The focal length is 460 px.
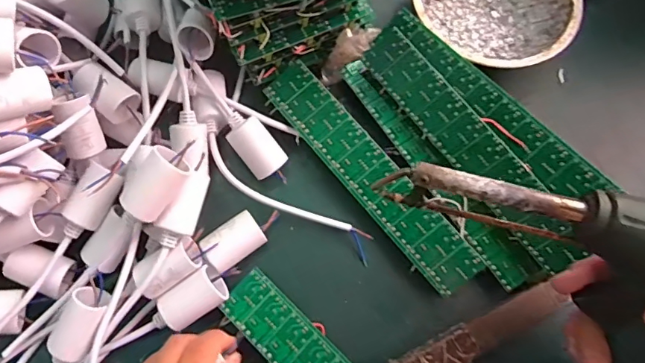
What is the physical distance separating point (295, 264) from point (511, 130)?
18.7 cm

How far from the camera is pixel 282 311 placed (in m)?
0.333

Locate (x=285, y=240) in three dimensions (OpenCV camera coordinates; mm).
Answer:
(-30, 45, 356)

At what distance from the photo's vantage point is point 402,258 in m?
0.361

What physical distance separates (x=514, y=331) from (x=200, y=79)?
0.281 meters

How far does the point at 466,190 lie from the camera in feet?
0.854

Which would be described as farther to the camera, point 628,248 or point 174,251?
point 174,251

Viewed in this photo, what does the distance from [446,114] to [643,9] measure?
0.216 m

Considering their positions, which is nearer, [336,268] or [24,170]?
[24,170]

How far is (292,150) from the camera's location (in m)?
0.374

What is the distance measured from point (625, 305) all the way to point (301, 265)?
7.57 inches

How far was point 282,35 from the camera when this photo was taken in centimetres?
34.5

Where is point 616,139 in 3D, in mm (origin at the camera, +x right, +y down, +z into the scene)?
(227, -35, 398)

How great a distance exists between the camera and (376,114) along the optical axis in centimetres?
37.4

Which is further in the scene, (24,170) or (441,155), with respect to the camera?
(441,155)

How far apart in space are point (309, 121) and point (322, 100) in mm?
19

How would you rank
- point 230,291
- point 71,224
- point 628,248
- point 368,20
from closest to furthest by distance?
point 628,248
point 71,224
point 230,291
point 368,20

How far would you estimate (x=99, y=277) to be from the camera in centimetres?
30.9

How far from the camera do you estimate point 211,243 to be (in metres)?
0.327

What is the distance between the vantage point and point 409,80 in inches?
14.06

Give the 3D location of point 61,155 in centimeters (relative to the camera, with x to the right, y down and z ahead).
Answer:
(-18.7, -1.8, 30.6)

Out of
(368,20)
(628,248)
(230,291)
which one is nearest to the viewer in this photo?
(628,248)
